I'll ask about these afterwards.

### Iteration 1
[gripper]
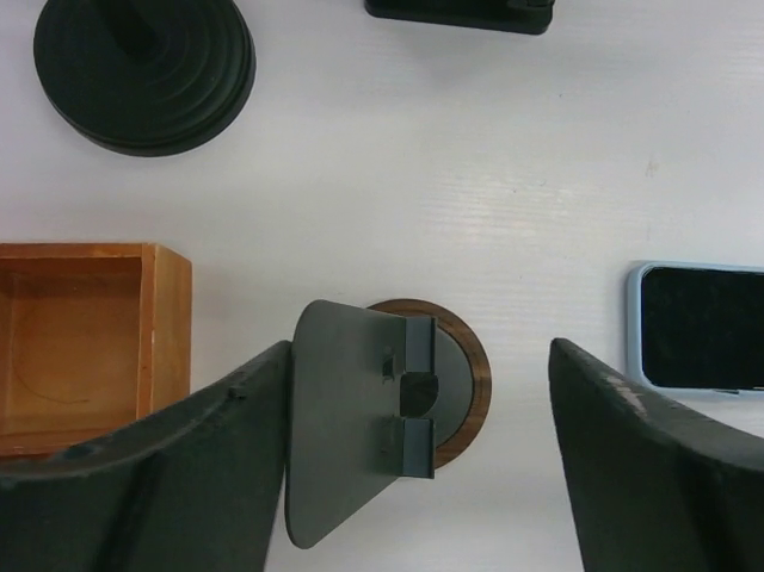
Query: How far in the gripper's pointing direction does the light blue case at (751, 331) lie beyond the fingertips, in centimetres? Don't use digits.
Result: Nine centimetres

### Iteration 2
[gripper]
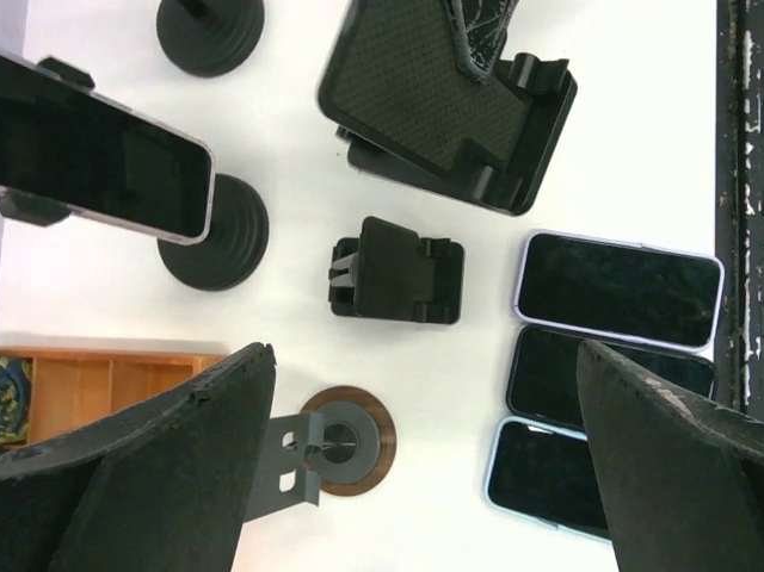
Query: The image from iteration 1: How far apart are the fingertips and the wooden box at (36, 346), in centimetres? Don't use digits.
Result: Twenty-three centimetres
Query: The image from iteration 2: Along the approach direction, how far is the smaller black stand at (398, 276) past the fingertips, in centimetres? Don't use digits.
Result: Seventeen centimetres
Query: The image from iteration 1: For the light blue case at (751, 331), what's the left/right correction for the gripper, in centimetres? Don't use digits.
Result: Nineteen centimetres to the right
